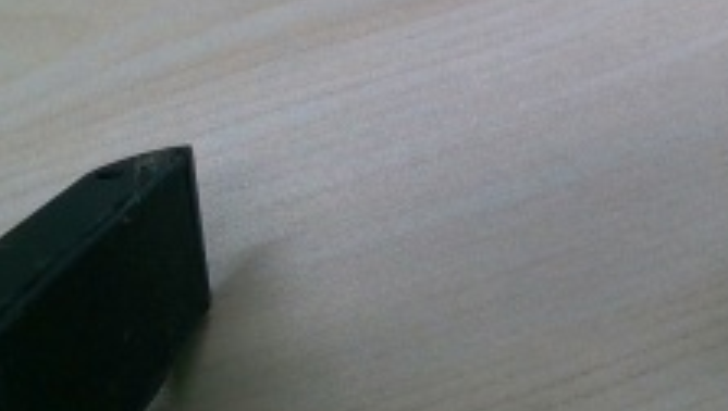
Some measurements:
The camera sees the surface at (x=341, y=314) at a depth of 10.5cm.
The distance separating the surface at (x=315, y=282) and the surface at (x=710, y=79) is roughly 7.1cm.
The image puts the surface at (x=200, y=376) at a depth of 10.6cm.
